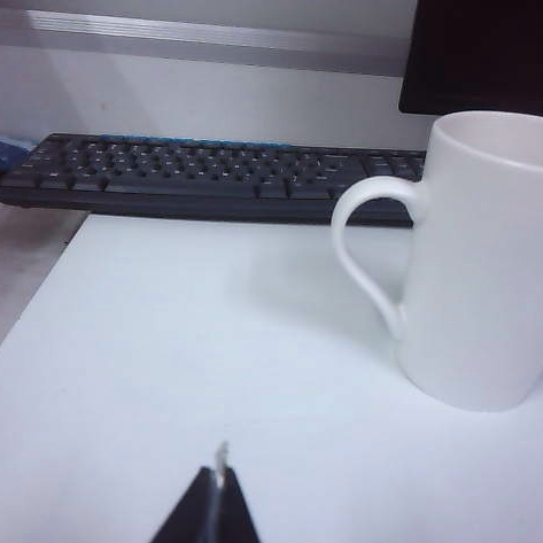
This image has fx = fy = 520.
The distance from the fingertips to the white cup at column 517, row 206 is 15.5 centimetres.
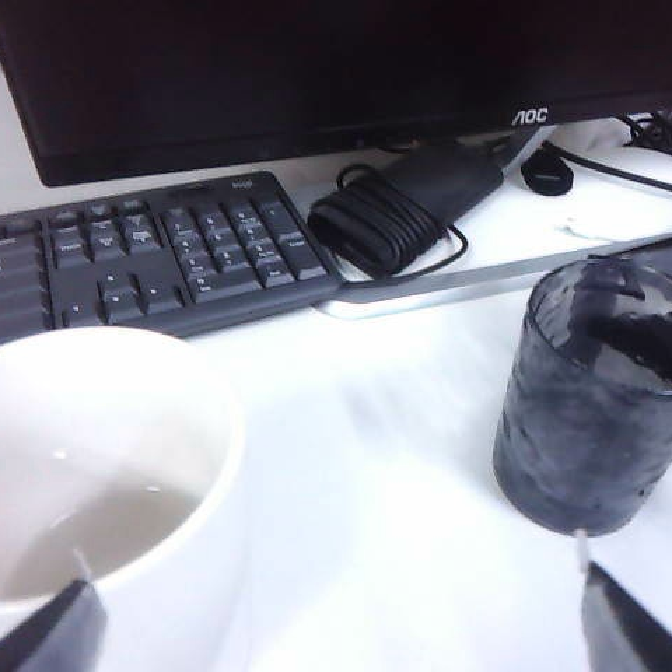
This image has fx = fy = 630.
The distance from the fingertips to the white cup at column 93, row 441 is 13.9 centimetres.
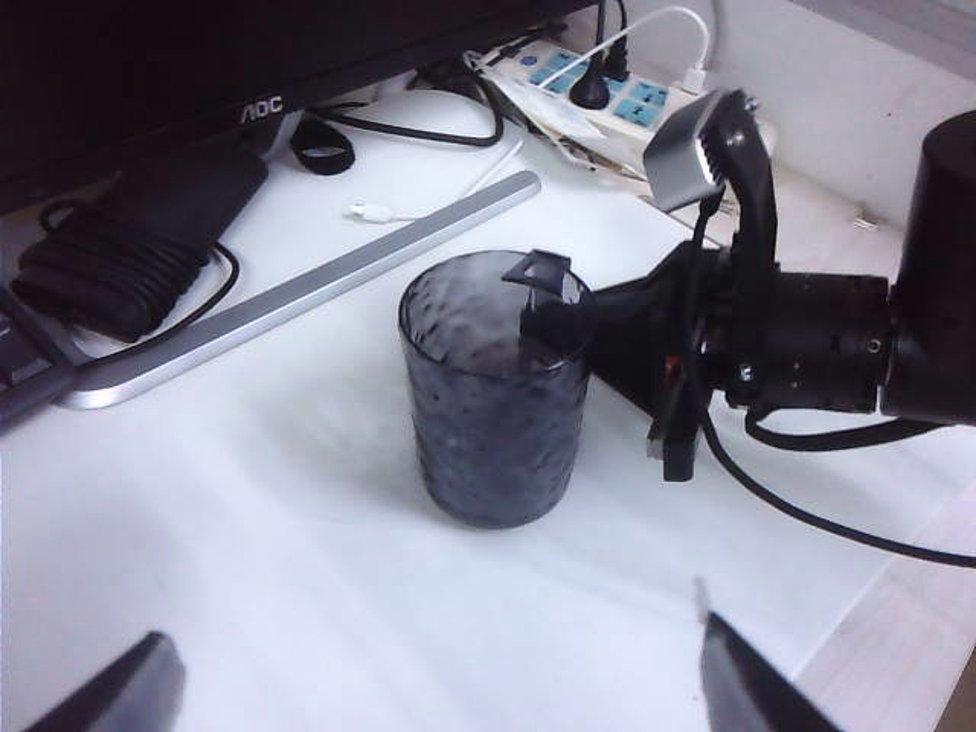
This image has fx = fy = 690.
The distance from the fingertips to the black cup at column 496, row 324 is 19.3 centimetres.
